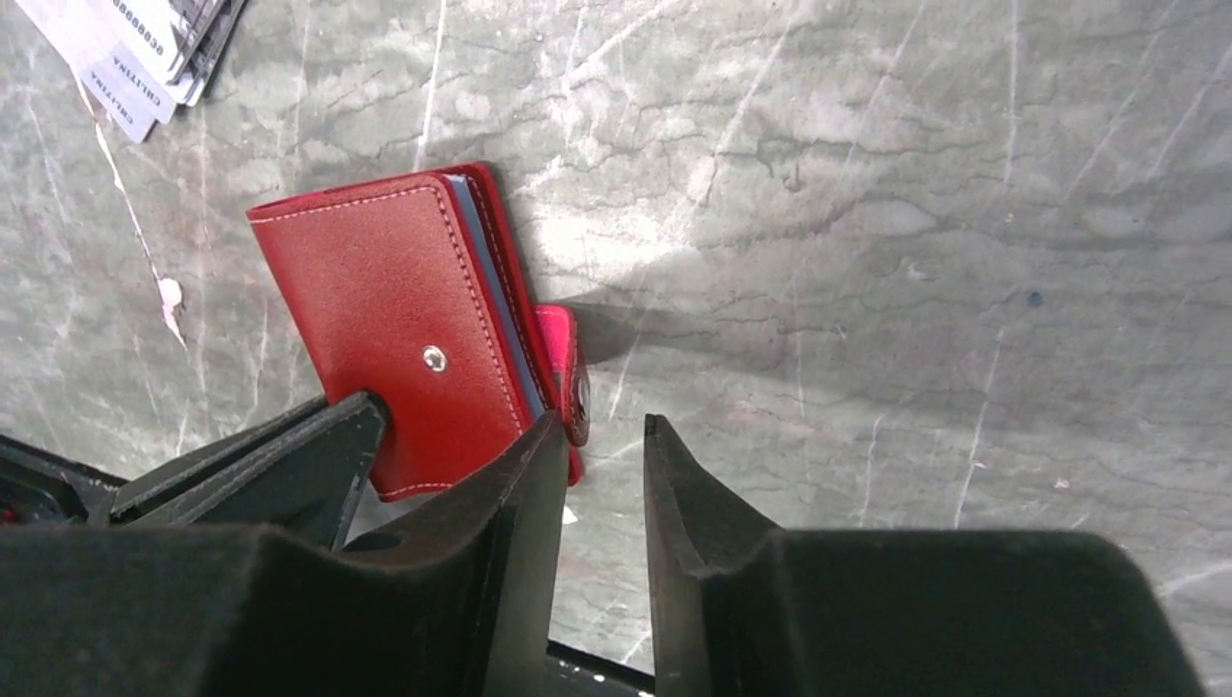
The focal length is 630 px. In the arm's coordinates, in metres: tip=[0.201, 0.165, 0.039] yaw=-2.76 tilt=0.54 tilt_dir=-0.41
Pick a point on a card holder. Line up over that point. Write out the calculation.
Card holder: pixel (391, 253)
Where the gripper would land: (651, 363)
Offset right in the image ≈ -0.067 m
Offset up in the image ≈ 0.030 m
Image right, in the arm's axes = (cos(yaw), sin(yaw)) = (cos(-2.76), sin(-2.76)) = (-0.928, -0.372)
Image up, in the arm's axes = (-sin(yaw), cos(yaw)) = (0.372, -0.928)
Move = offset right × image right + offset up × image up = -0.067 × (-0.928, -0.372) + 0.030 × (0.372, -0.928) = (0.073, -0.003) m
Target = tip + move = (0.201, 0.165) + (0.073, -0.003) = (0.274, 0.162) m
Length of the move = √(0.073² + (-0.003)²) = 0.073 m
Lined up before the move (within 0.02 m)? 0.073 ≥ 0.02, so no
